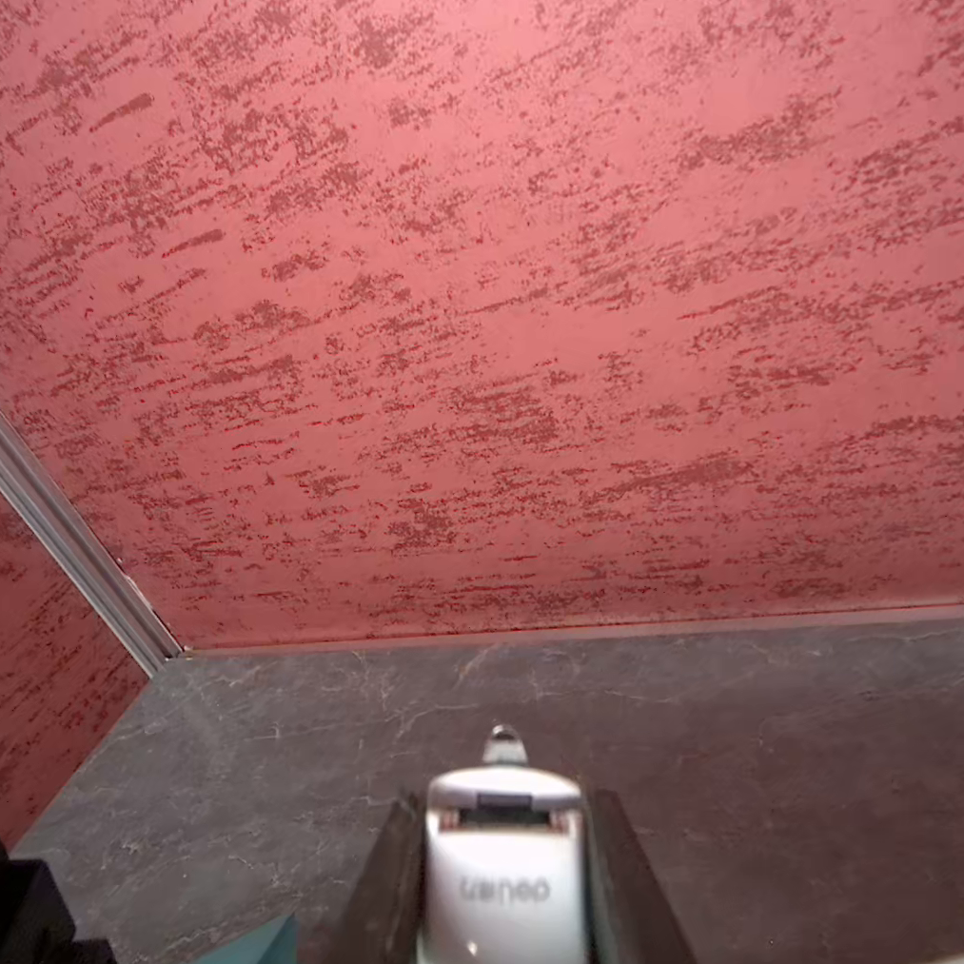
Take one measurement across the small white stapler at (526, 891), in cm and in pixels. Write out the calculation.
Real span ≈ 1.9 cm
Edge pixels: (425, 891), (586, 891)
Span in pixels = 586 - 425 = 161 px
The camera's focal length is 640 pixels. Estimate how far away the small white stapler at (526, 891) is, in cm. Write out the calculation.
Depth = focal length * real span / span in pixels = 640 * 1.9 / 161 = 7.6 cm
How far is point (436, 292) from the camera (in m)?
0.445
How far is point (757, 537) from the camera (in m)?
0.479
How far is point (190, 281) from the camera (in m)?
0.501
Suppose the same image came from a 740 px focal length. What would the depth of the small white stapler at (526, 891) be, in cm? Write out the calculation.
Depth = focal length * real span / span in pixels = 740 * 1.9 / 161 = 8.7 cm
